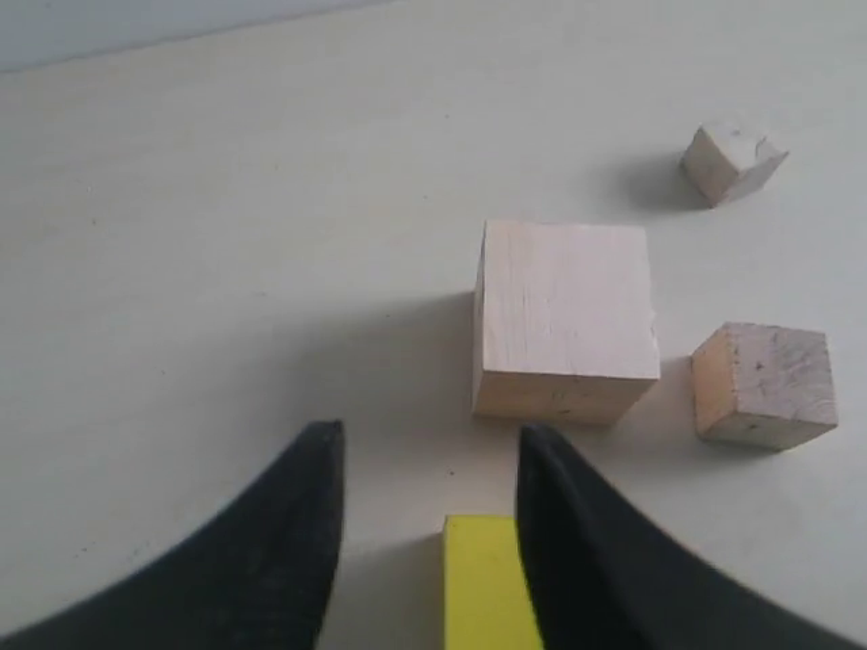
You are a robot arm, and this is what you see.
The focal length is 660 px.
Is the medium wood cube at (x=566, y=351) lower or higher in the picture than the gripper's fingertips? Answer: higher
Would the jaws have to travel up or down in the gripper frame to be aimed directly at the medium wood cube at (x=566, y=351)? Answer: down
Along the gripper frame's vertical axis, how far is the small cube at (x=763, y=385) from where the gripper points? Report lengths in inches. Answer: 3.2 down
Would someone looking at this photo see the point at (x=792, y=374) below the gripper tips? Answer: no
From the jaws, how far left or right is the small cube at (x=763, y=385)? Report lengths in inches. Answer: 6.2 right
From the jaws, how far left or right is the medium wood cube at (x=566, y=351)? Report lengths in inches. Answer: 2.3 right
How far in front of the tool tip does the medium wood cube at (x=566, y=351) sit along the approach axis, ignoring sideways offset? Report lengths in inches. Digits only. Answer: 6.7
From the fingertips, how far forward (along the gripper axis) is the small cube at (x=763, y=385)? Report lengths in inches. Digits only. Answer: 7.3
